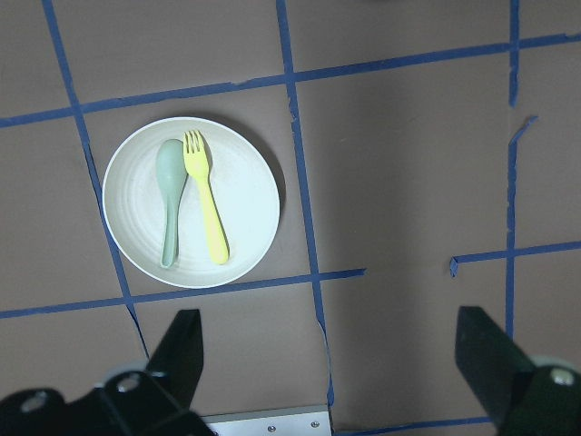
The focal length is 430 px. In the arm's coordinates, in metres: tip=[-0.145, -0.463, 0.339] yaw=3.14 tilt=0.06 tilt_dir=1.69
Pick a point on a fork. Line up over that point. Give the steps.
Fork: at (194, 147)
Where the gripper would land: (312, 172)
Gap right in the image ≈ -0.129 m
Gap up in the image ≈ 0.032 m
Image right, in the arm's axes = (cos(yaw), sin(yaw)) = (cos(3.14), sin(3.14)) = (-1.000, 0.002)
Image up, in the arm's axes = (-sin(yaw), cos(yaw)) = (-0.002, -1.000)
Move = gap right × image right + gap up × image up = -0.129 × (-1.000, 0.002) + 0.032 × (-0.002, -1.000) = (0.129, -0.032) m
Target = tip + move = (-0.145, -0.463) + (0.129, -0.032) = (-0.016, -0.495) m
Distance to move = √(0.129² + (-0.032)²) = 0.133 m
Already lined up (within 0.02 m)? 0.133 ≥ 0.02, so no
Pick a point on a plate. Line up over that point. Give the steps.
Plate: at (242, 183)
Where the gripper would land: (312, 172)
Gap right in the image ≈ -0.080 m
Gap up in the image ≈ -0.012 m
Image right, in the arm's axes = (cos(yaw), sin(yaw)) = (cos(3.14), sin(3.14)) = (-1.000, 0.002)
Image up, in the arm's axes = (-sin(yaw), cos(yaw)) = (-0.002, -1.000)
Move = gap right × image right + gap up × image up = -0.080 × (-1.000, 0.002) + (-0.012) × (-0.002, -1.000) = (0.080, 0.012) m
Target = tip + move = (-0.145, -0.463) + (0.080, 0.012) = (-0.065, -0.451) m
Distance to move = √(0.080² + 0.012²) = 0.081 m
Already lined up (within 0.02 m)? 0.081 ≥ 0.02, so no
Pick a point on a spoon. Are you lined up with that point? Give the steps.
Spoon: at (170, 167)
Where the gripper would land: (312, 172)
Gap right in the image ≈ -0.156 m
Gap up in the image ≈ 0.011 m
Image right, in the arm's axes = (cos(yaw), sin(yaw)) = (cos(3.14), sin(3.14)) = (-1.000, 0.002)
Image up, in the arm's axes = (-sin(yaw), cos(yaw)) = (-0.002, -1.000)
Move = gap right × image right + gap up × image up = -0.156 × (-1.000, 0.002) + 0.011 × (-0.002, -1.000) = (0.156, -0.011) m
Target = tip + move = (-0.145, -0.463) + (0.156, -0.011) = (0.011, -0.474) m
Distance to move = √(0.156² + (-0.011)²) = 0.156 m
Lined up (within 0.02 m)? 0.156 ≥ 0.02, so no
